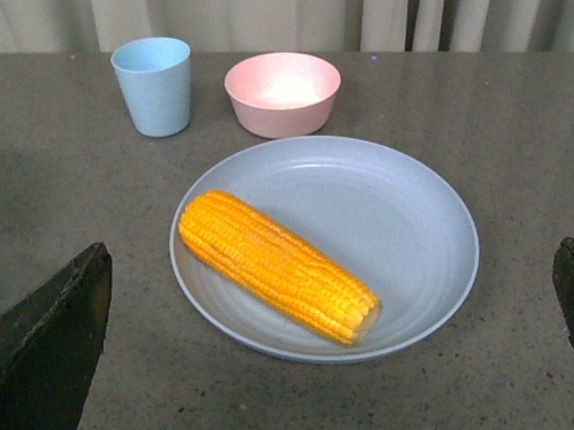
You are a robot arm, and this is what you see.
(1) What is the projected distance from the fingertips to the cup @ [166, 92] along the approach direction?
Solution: 40.0 cm
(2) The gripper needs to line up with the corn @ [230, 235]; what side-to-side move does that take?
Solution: left: 4.8 cm
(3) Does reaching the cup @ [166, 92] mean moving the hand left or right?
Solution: left
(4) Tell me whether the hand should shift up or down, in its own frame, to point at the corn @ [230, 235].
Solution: down
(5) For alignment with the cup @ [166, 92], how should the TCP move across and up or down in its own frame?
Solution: left: 12.8 cm and down: 15.7 cm
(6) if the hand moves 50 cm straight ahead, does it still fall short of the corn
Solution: nope
